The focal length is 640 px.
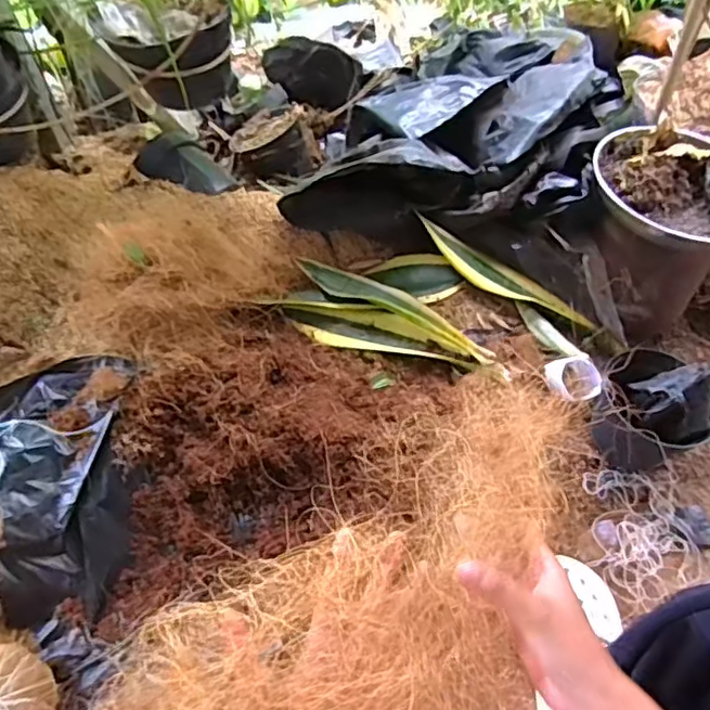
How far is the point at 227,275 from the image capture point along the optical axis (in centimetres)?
89.1

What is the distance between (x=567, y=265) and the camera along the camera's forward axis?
98.2 cm

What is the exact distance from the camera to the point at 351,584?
37.9 centimetres

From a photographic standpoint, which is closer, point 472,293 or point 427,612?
point 427,612

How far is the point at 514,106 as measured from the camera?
102.2cm

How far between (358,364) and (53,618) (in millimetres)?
473

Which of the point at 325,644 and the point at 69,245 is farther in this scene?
the point at 69,245

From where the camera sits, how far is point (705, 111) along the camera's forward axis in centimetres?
104.5

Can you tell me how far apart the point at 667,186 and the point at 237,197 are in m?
0.632

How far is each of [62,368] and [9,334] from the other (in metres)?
0.113

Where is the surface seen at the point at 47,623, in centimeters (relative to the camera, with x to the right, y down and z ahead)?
(-34.7, 31.1, 74.6)

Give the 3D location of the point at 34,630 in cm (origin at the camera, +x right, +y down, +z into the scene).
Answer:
(-36.4, 32.0, 74.9)

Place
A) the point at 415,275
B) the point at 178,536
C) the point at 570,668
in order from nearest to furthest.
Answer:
the point at 570,668 < the point at 178,536 < the point at 415,275

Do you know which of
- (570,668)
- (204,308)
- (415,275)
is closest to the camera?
(570,668)

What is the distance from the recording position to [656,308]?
977 millimetres

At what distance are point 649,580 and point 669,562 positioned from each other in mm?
41

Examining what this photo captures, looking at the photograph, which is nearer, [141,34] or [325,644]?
[325,644]

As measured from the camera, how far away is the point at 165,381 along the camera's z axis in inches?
31.81

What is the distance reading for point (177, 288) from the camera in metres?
0.849

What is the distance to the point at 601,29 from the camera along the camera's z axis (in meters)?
1.419

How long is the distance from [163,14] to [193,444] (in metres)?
0.574

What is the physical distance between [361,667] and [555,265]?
0.781 m

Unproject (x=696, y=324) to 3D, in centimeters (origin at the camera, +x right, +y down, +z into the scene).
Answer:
(58.3, -4.8, 104.5)
